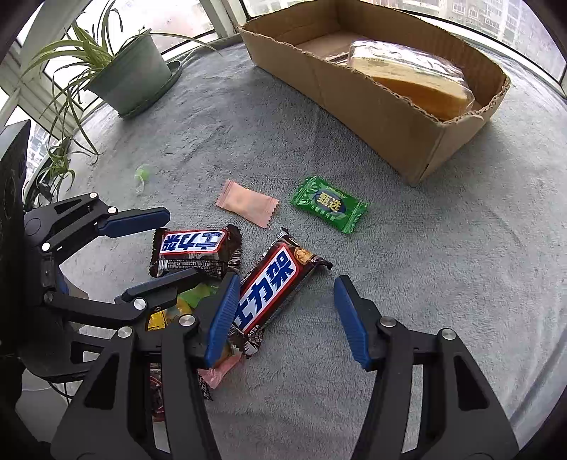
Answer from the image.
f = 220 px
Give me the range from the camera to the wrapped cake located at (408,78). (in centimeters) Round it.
12 cm.
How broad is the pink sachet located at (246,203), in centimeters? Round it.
2 cm.
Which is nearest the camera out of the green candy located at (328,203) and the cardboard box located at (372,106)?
The cardboard box.
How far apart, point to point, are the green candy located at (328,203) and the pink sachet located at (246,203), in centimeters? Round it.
6 cm.
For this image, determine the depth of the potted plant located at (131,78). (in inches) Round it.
8 in.
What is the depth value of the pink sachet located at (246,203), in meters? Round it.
0.16 m.
